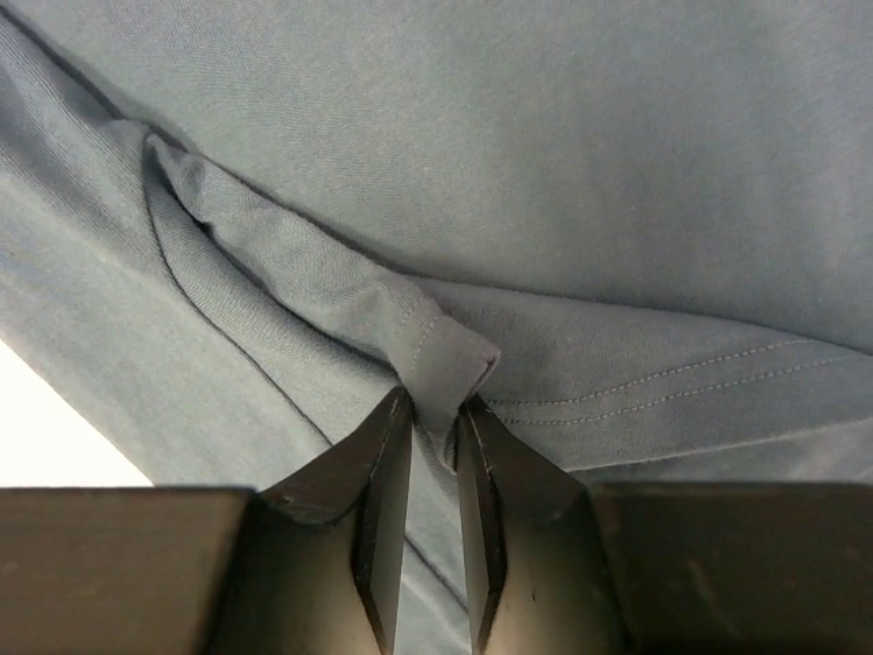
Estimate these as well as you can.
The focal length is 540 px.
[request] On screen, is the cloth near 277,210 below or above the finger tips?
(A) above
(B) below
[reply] A
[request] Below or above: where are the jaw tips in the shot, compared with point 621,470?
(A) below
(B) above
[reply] B
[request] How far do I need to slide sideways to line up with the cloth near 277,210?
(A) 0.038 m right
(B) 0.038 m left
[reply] B
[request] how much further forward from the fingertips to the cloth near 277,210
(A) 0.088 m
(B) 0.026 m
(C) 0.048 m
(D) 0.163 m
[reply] B
